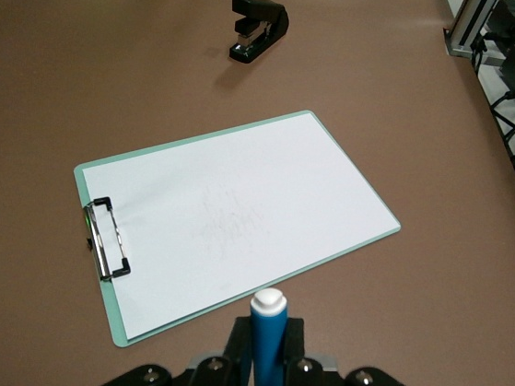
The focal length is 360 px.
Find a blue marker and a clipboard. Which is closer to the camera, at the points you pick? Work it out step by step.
Blue marker: pixel (268, 302), depth ≈ 14.2 cm
Clipboard: pixel (201, 221), depth ≈ 37.5 cm
Comparison: 14.2 < 37.5
Answer: blue marker
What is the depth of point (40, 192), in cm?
37.5
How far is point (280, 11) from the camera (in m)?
0.581
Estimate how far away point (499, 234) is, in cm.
42.1
